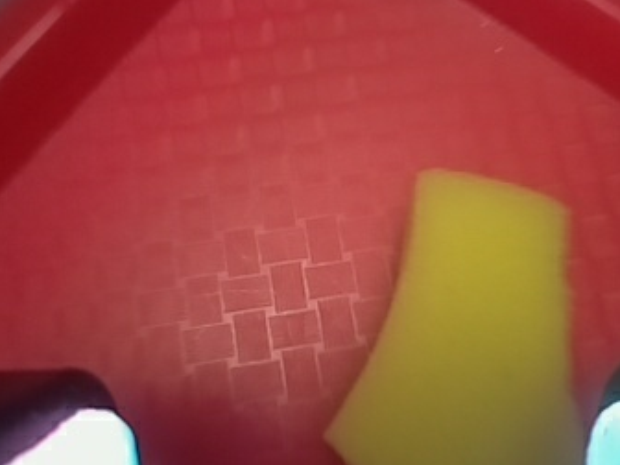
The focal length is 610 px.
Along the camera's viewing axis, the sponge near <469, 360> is four inches out.
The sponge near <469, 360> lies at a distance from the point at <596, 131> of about three inches.
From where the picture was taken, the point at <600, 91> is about five inches away.
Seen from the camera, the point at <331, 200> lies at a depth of five inches.
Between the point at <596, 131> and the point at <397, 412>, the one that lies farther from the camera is the point at <596, 131>.
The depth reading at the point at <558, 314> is four inches.
